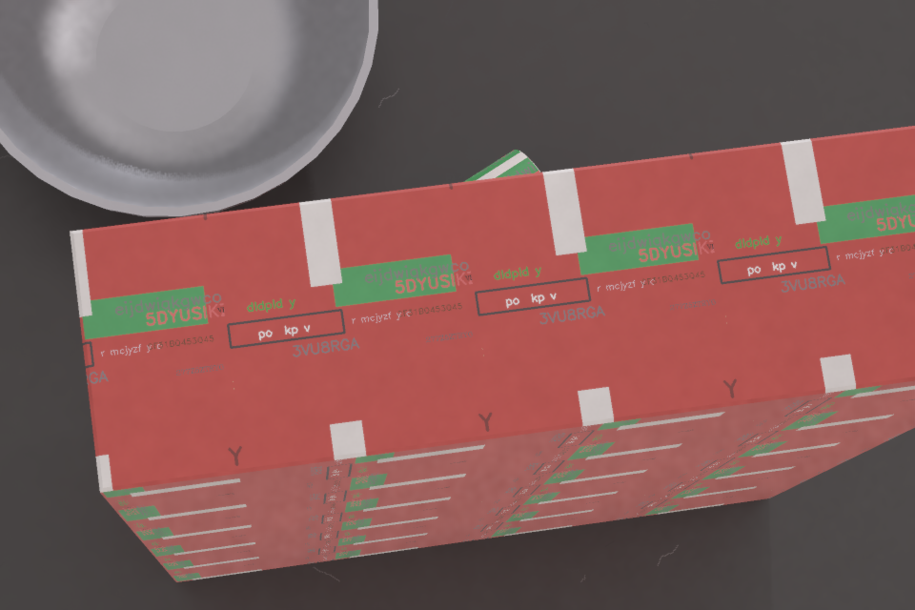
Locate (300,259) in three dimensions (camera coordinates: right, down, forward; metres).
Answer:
(-0.033, -0.010, 0.454)

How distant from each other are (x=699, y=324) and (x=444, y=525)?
209 millimetres

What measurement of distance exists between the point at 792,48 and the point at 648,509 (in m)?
0.182

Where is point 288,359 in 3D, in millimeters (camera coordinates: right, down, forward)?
(-36, 12, 449)

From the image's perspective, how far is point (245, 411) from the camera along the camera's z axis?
44.6cm

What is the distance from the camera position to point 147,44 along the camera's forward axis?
0.747 meters

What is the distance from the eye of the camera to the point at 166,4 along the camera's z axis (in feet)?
2.462

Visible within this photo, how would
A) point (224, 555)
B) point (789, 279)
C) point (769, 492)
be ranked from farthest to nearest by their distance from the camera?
1. point (769, 492)
2. point (224, 555)
3. point (789, 279)

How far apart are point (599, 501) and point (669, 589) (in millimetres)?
94

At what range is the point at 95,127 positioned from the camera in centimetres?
73.8

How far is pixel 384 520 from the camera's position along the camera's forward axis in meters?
0.603

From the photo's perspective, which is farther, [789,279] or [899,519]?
[899,519]

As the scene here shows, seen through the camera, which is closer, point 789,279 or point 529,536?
point 789,279

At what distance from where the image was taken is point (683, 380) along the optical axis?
45.4cm

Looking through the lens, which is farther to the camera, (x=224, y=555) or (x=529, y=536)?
(x=529, y=536)

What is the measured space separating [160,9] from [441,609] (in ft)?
0.758

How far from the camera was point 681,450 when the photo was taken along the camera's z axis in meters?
0.531

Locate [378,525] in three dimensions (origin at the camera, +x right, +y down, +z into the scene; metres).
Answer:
(-0.023, 0.064, 0.615)

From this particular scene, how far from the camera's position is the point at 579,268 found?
1.501ft

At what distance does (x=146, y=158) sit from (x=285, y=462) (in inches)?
12.25

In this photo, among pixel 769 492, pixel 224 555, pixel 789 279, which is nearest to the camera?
pixel 789 279

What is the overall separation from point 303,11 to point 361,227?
0.302 meters

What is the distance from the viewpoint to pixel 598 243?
0.459 meters
